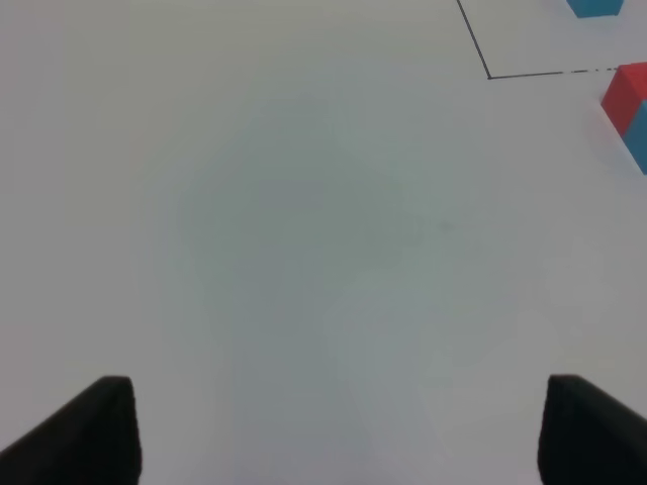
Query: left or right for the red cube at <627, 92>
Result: For the red cube at <627, 92>, it's right.
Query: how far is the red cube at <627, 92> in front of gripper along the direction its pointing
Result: About 36.8 centimeters along the axis.
